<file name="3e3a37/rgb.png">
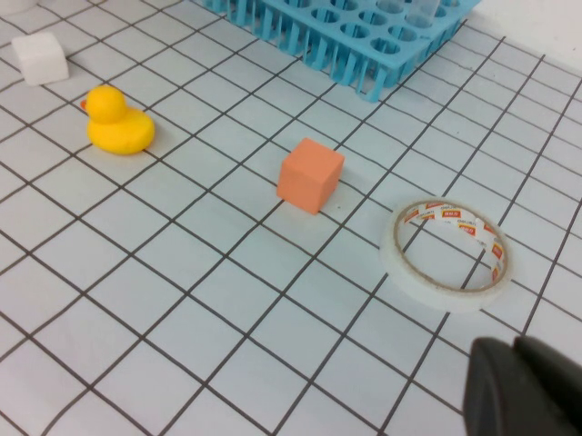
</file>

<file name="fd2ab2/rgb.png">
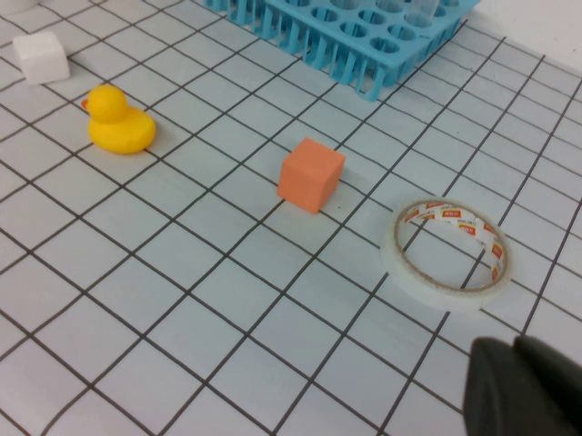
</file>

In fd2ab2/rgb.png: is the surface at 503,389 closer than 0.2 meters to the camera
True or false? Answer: true
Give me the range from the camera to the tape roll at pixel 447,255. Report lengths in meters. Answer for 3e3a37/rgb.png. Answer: 0.419
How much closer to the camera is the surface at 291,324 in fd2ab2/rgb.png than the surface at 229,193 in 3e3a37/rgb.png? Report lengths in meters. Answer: 0.063
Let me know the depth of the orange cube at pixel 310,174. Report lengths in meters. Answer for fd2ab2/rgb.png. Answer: 0.398
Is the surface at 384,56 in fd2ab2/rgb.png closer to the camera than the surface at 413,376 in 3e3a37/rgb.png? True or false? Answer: false
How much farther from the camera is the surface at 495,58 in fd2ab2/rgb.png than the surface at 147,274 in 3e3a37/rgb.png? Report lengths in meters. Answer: 0.239
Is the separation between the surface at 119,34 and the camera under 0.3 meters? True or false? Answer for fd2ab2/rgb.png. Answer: false
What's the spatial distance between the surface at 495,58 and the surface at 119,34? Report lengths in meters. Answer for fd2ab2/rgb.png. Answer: 0.396
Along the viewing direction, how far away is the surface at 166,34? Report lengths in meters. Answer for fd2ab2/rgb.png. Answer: 0.543
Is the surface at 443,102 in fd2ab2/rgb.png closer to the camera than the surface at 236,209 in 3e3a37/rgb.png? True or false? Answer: false
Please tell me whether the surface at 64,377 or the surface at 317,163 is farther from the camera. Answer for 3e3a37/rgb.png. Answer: surface at 317,163
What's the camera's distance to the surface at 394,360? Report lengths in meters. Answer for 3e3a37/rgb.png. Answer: 0.356
